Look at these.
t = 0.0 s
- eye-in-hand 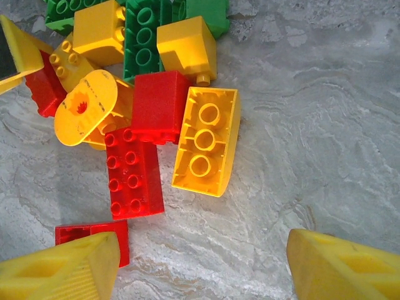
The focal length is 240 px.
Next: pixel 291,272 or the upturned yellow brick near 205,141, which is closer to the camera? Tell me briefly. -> Should be pixel 291,272.
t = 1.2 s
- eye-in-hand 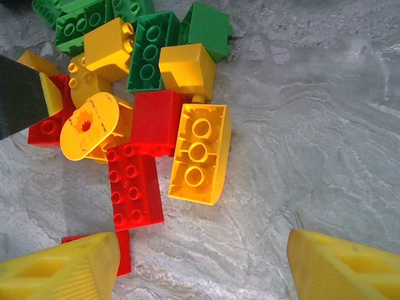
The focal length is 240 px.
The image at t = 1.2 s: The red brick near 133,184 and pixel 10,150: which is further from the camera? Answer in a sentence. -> Pixel 10,150 lies farther out.
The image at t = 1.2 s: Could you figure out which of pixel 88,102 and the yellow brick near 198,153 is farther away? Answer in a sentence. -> Pixel 88,102 is deeper.
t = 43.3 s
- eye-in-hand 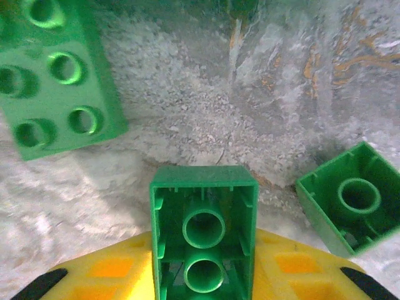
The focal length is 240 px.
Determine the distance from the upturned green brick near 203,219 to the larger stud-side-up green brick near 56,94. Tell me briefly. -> 0.065 meters or so.
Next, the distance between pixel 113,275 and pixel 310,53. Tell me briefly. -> roughly 0.106 meters
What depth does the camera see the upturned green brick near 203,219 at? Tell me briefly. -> Looks like 0.092 meters.
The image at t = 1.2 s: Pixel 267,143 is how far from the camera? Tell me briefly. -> Roughly 0.166 meters.
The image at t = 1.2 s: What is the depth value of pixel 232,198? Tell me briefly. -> Roughly 0.169 meters.
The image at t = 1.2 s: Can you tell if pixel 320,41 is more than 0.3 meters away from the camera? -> no
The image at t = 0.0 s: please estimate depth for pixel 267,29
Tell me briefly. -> 0.165 meters from the camera.
